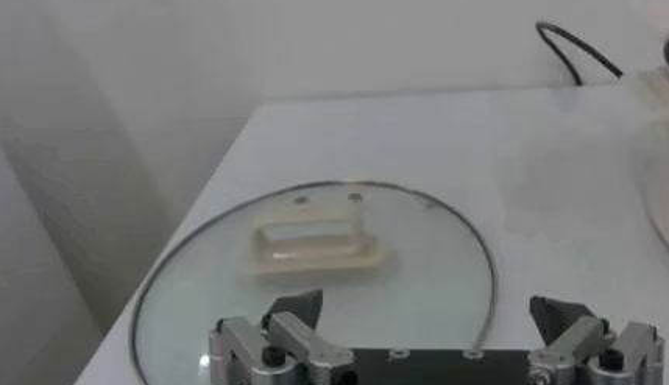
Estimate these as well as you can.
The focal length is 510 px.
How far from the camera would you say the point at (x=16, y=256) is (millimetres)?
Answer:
around 717mm
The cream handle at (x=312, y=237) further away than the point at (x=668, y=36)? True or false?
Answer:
true
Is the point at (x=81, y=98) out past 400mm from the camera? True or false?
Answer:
true
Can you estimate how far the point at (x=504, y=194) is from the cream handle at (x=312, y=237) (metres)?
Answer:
around 0.204m
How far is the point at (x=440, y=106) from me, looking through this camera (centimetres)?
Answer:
around 66.6cm
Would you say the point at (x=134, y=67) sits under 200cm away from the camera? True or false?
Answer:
true
